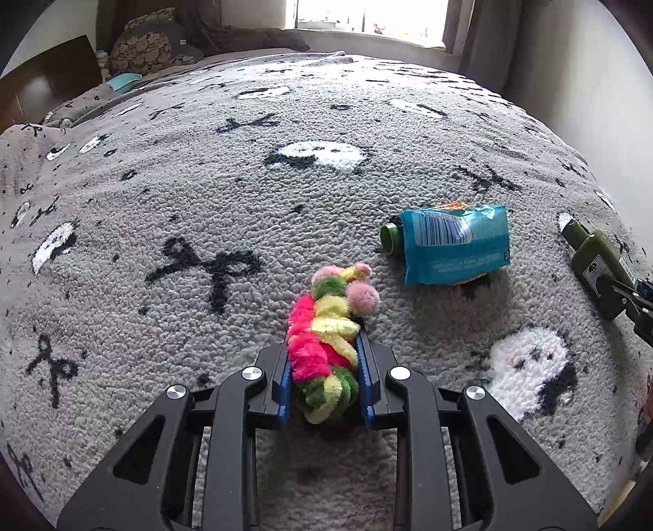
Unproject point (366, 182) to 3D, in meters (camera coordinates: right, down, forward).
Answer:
(0.032, -0.066, 0.199)

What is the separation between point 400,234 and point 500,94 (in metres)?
1.741

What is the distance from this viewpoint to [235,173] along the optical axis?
0.203m

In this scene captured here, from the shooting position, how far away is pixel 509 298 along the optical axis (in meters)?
0.136

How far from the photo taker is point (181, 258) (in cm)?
14.9

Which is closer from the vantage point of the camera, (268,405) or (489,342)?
(268,405)

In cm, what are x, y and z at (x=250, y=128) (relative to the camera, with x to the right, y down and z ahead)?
(-9.2, -16.2, 26.3)

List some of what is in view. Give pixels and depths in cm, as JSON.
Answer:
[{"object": "teal pouch", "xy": [455, 243], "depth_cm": 12.5}, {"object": "grey fleece blanket", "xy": [204, 196], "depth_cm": 18.5}, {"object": "fuzzy knotted toy", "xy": [327, 343], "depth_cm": 9.6}]

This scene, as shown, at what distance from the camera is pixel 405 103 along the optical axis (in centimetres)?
34.1

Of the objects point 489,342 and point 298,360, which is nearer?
point 298,360

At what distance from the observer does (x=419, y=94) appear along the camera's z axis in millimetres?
389

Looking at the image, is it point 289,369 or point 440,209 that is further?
point 440,209

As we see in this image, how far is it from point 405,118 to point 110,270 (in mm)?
374

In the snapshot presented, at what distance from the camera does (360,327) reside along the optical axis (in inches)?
4.28

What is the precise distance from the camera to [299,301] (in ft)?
0.375

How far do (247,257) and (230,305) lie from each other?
0.111 feet

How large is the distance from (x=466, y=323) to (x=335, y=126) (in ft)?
0.823

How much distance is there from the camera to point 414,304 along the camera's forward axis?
13.3 cm
